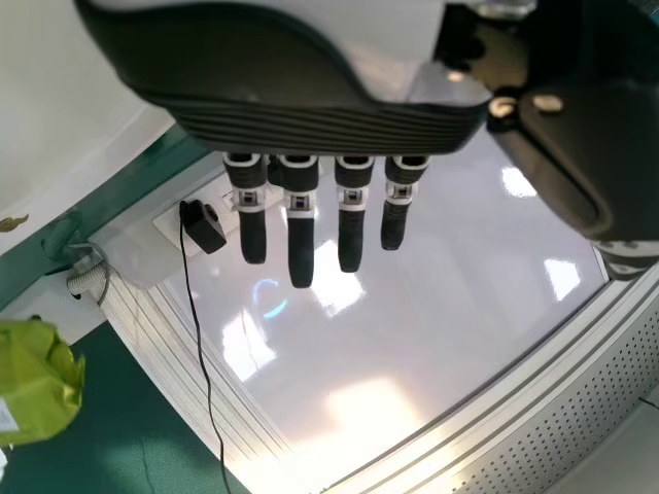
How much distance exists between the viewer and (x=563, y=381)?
2.050 feet

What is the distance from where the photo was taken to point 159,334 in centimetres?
50.8

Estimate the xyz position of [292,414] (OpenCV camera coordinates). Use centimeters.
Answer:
(-6.5, 26.0, 55.0)

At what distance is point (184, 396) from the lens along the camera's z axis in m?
0.518

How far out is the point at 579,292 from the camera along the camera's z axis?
0.638 m

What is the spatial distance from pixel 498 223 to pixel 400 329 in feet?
0.738

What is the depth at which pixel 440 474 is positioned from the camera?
59.0 cm

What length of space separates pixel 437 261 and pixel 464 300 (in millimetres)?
78

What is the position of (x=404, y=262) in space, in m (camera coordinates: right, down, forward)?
(0.095, 0.038, 0.568)

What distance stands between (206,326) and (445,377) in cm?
36.8

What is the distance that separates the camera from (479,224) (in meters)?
0.591

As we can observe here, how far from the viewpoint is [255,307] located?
532mm

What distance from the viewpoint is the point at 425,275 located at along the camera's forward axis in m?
0.578

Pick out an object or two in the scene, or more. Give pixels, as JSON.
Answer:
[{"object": "packet", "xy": [40, 382]}]

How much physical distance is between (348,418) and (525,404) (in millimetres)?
313
